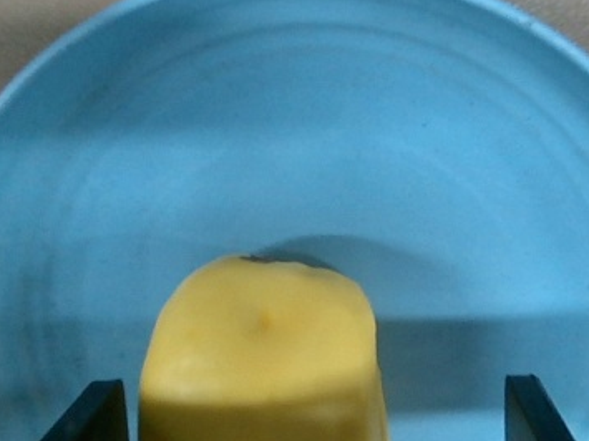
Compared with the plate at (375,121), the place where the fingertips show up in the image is lower.
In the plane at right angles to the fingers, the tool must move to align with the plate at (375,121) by 1.5 cm to the right and 6.9 cm up.
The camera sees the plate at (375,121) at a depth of 15.8 cm.
